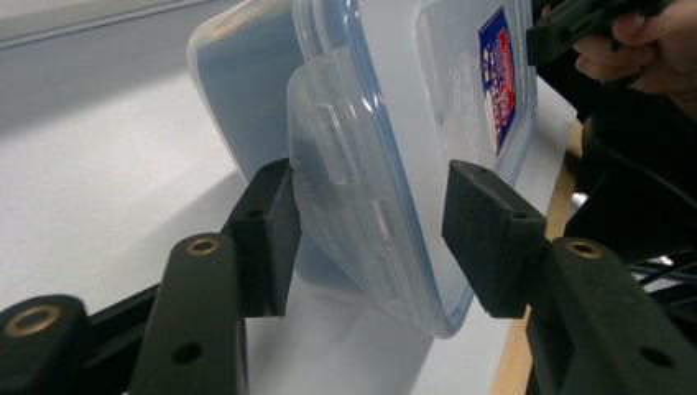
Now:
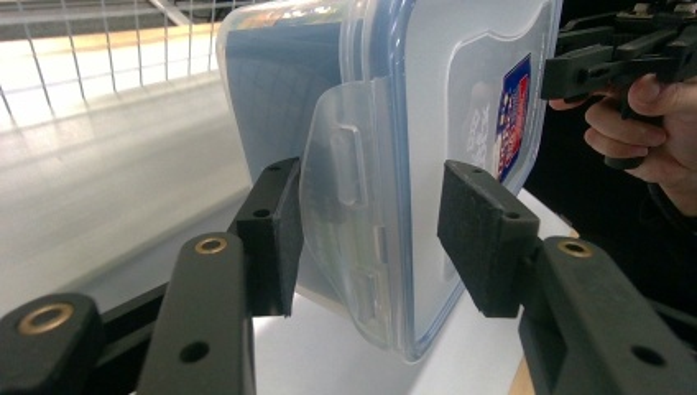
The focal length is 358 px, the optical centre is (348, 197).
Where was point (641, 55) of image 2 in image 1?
out of view
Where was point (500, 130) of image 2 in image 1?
moved
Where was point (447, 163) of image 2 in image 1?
moved
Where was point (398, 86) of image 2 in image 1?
moved
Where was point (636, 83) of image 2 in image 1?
moved
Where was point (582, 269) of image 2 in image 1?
on the gripper
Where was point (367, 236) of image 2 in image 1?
moved
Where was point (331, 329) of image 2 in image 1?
hidden
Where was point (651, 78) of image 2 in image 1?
moved
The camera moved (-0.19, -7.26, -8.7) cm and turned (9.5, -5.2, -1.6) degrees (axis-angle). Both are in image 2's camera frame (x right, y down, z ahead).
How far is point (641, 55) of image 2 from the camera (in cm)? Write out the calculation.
Match in image 1: out of view, so can't triangulate
Estimated depth ≈ 19.2 cm
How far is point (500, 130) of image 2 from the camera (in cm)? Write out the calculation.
Match in image 1: it moved, so can't triangulate
Estimated depth ≈ 20.7 cm
